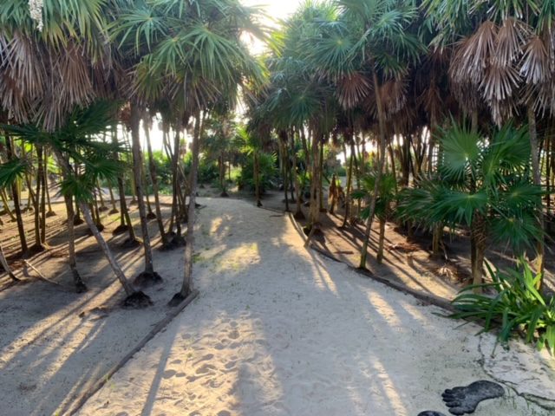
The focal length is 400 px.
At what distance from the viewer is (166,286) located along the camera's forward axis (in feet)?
25.4

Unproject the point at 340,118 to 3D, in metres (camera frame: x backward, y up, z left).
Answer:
(-11.93, 2.70, -1.89)

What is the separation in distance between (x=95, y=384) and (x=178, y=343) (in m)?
1.13

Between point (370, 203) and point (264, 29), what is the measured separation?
417 cm

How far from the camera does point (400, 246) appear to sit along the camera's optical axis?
10836 millimetres

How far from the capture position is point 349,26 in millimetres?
7668

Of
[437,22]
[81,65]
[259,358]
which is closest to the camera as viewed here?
[259,358]

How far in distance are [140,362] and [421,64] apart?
7521 mm

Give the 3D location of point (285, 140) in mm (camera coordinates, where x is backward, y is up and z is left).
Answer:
(-15656, 2651, -325)

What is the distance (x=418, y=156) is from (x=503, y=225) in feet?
24.1

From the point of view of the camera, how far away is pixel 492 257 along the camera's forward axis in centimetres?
973

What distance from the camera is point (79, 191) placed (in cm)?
588

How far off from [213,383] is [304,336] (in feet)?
4.78

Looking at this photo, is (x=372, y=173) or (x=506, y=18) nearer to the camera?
(x=506, y=18)

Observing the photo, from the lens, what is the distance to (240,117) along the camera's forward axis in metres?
15.6

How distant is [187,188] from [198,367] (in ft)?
35.4

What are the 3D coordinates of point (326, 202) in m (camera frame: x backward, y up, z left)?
(-19.81, 0.28, -2.45)

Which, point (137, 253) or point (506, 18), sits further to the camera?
point (137, 253)

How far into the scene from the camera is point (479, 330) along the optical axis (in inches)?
203

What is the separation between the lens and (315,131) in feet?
35.7

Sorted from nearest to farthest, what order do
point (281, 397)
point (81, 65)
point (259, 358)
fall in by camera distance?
1. point (281, 397)
2. point (259, 358)
3. point (81, 65)

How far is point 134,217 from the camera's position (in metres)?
14.8

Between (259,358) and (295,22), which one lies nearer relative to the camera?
(259,358)
